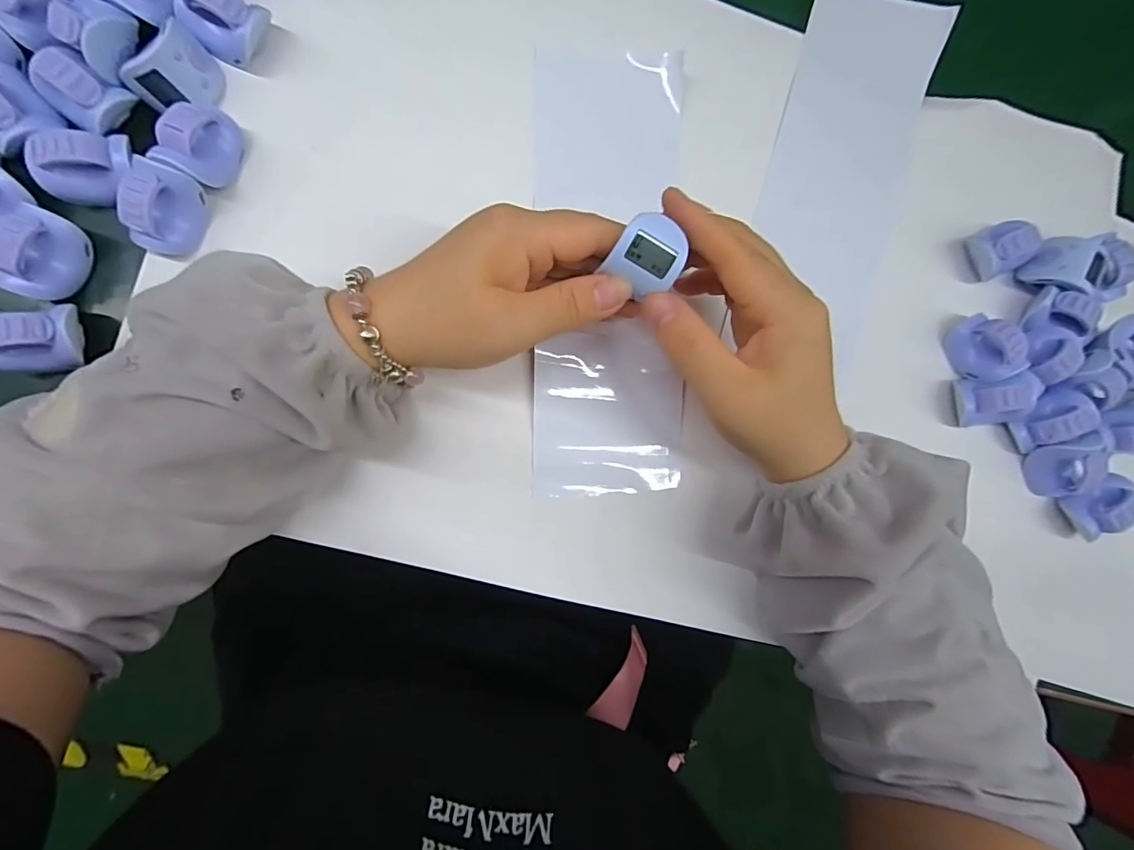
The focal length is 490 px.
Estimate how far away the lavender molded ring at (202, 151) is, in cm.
24.5
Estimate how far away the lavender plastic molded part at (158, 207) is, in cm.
24.1
